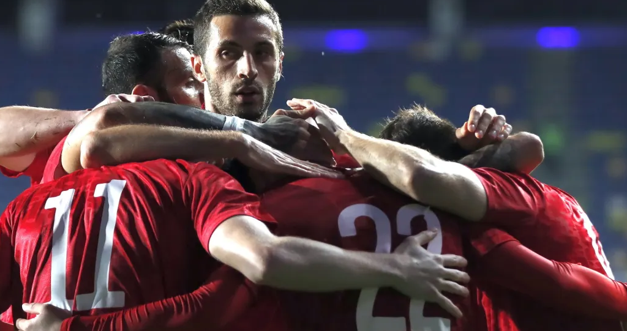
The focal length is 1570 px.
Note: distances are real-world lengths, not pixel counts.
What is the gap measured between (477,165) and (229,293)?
1.29m

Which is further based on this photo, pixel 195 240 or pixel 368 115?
pixel 368 115

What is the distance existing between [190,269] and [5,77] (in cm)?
2372

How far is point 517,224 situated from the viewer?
518 cm

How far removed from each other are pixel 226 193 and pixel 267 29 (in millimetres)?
2033

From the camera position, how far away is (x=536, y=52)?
27804mm

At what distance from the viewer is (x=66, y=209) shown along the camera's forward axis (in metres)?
4.92

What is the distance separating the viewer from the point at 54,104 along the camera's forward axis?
1074 inches

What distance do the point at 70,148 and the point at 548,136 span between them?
20843 millimetres

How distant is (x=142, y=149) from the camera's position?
523 centimetres

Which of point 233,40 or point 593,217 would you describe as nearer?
point 233,40

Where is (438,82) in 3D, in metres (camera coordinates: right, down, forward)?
(2.17, -1.45, 27.36)

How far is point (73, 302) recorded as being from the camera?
4.70 m

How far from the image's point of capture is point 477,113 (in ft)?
19.2

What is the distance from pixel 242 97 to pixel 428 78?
2101 cm

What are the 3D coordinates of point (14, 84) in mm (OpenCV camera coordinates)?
(-5329, -1440, 27913)

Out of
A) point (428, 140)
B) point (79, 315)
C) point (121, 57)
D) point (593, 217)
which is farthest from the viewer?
point (593, 217)

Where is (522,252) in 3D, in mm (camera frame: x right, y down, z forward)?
(659, 276, 4959)

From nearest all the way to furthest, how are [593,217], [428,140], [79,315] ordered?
1. [79,315]
2. [428,140]
3. [593,217]

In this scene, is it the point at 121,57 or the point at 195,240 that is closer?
the point at 195,240

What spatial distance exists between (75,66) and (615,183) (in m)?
9.75

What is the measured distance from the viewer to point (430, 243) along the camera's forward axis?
194 inches

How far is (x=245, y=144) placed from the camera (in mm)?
5290
